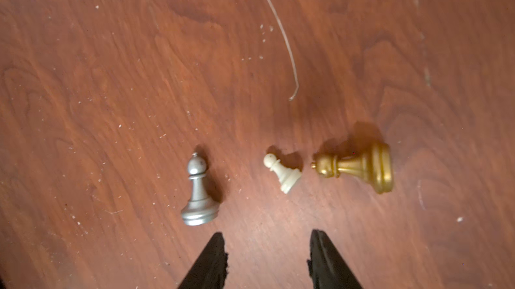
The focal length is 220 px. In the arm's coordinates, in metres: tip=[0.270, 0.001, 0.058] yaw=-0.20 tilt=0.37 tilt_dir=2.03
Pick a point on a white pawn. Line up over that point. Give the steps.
White pawn: at (289, 175)
Spot straight below the gripper: (290, 192)
Offset right in the image ≈ 0.001 m
Offset up in the image ≈ 0.015 m
Image right, in the arm's axes = (cos(yaw), sin(yaw)) = (cos(-0.20), sin(-0.20)) = (0.980, -0.199)
Image up, in the arm's axes = (-sin(yaw), cos(yaw)) = (0.199, 0.980)
Move = offset right * image right + offset up * image up = 0.001 * (0.980, -0.199) + 0.015 * (0.199, 0.980) = (0.004, 0.015) m
Goal = tip + move = (0.270, 0.001) + (0.004, 0.015) = (0.274, 0.016) m
Length of the move = sqrt(0.004^2 + 0.015^2) = 0.016 m
Already lined up (within 0.02 m)? 0.016 < 0.02, so yes
